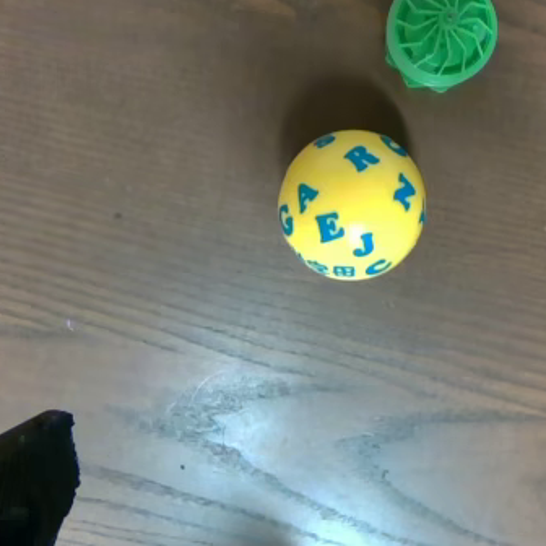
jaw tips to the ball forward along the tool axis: 0.12 m
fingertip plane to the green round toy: 0.19 m
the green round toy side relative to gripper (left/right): right
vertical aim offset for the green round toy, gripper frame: up: 0.06 m
